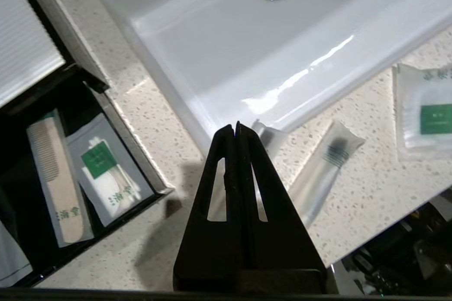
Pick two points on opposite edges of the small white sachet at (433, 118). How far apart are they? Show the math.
Actual size ≈ 8.6 cm
Endpoints: (430, 69), (436, 158)
Apparent size = sqrt((436 - 430)^2 + (158 - 69)^2) = 89 px
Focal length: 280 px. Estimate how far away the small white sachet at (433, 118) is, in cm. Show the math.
Distance from the camera = focal length * actual size / apparent size = 280 * 8.6 / 89 = 27.1 cm
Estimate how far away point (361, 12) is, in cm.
43.9
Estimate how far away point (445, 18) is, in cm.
41.2
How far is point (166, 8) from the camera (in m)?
0.44
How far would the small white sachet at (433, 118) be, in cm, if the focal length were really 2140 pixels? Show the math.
Distance from the camera = focal length * actual size / apparent size = 2140 * 8.6 / 89 = 206.8 cm
